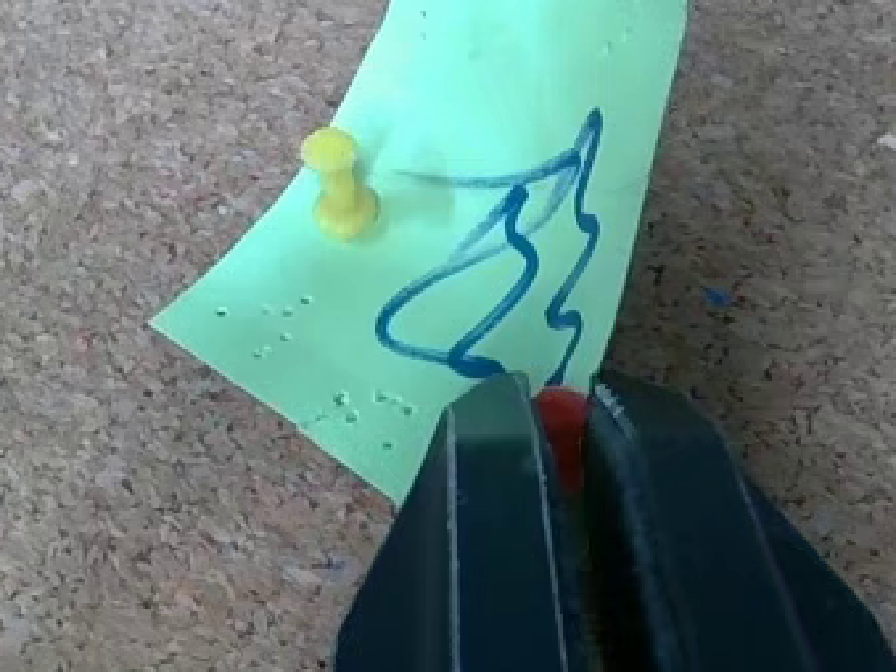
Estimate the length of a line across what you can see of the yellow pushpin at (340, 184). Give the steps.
Physical size ≈ 1.4 cm
Edge pixels: (326, 128), (354, 239)
Size in the image = sqrt((354 - 326)^2 + (239 - 128)^2) = 114 px
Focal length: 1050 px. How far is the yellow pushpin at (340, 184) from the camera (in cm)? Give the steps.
Depth = focal length * physical size / size in the image = 1050 * 1.4 / 114 = 12.9 cm
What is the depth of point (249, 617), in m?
0.104
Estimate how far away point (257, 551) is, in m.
0.107
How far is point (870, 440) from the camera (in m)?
0.107
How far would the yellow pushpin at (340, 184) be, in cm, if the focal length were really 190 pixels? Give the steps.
Depth = focal length * physical size / size in the image = 190 * 1.4 / 114 = 2.3 cm
